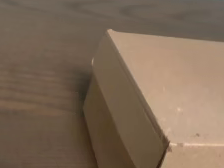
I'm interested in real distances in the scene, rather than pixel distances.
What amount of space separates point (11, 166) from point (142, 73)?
13.6cm

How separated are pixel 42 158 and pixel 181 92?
0.135m

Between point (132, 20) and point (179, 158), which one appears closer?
point (179, 158)

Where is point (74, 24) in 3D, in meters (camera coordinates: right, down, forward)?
(-0.058, -0.090, 0.487)

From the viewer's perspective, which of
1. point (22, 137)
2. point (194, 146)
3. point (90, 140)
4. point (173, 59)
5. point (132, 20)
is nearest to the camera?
point (194, 146)

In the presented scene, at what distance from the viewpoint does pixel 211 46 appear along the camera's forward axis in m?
0.320

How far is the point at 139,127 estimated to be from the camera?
0.731ft

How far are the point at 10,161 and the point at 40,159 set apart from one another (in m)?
0.027

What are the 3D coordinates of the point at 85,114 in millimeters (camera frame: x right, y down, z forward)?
(-29, 32, 342)

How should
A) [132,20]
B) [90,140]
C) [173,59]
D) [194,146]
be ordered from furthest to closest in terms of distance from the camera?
[132,20] > [90,140] > [173,59] > [194,146]

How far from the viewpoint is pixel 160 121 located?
20.6 centimetres

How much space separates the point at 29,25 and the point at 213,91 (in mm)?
288

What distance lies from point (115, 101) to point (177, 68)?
0.182ft

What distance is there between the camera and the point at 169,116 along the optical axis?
21.4 centimetres

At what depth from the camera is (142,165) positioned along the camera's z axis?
0.216 m

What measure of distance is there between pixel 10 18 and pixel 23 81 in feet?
0.452

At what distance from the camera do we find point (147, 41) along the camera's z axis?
0.964ft

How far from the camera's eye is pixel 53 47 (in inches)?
16.75

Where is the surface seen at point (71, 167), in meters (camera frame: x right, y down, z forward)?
(-0.037, 0.075, 0.292)

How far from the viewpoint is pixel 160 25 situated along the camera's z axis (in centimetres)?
56.2

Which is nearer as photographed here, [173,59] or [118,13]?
[173,59]

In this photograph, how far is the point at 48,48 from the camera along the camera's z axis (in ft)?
1.377

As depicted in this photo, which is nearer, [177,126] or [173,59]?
[177,126]
